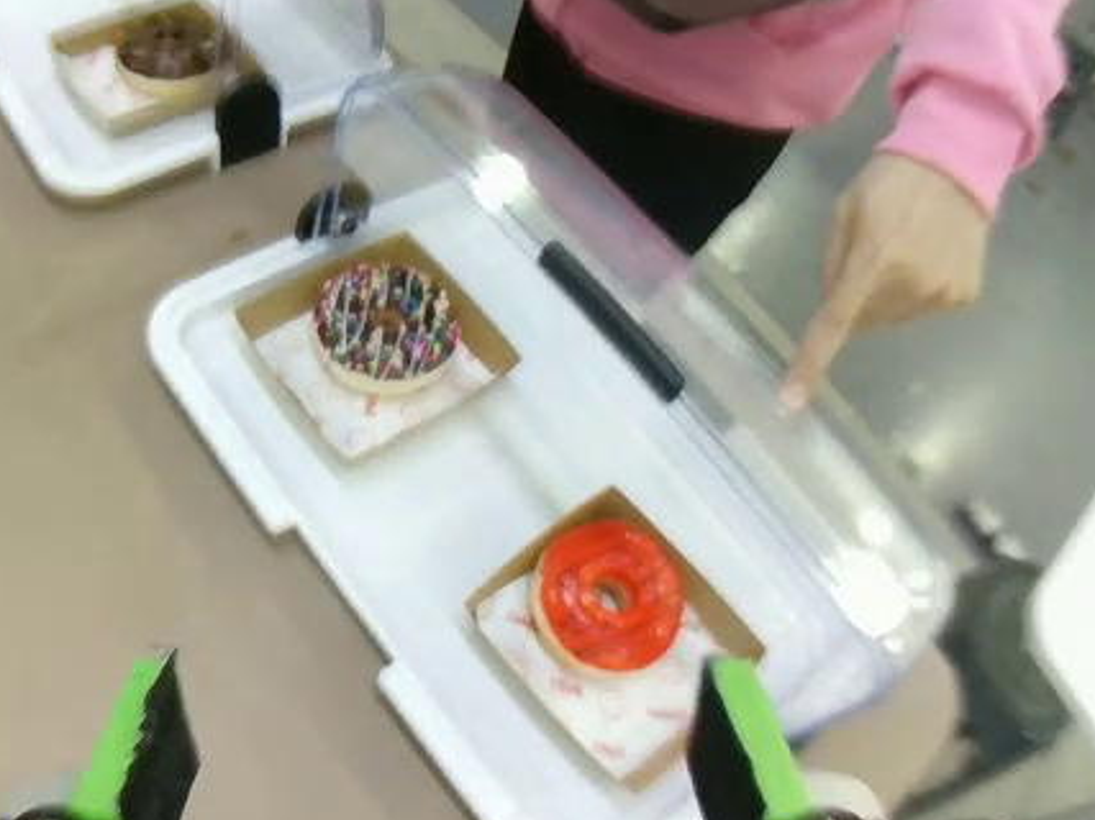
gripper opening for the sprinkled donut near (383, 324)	3.6in
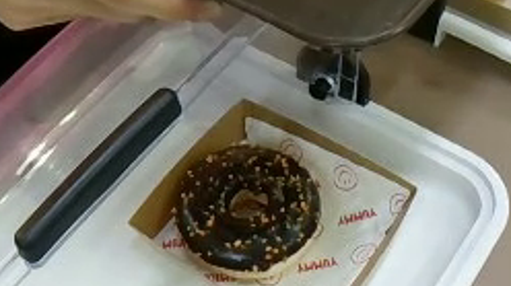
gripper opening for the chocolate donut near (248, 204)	3.7in
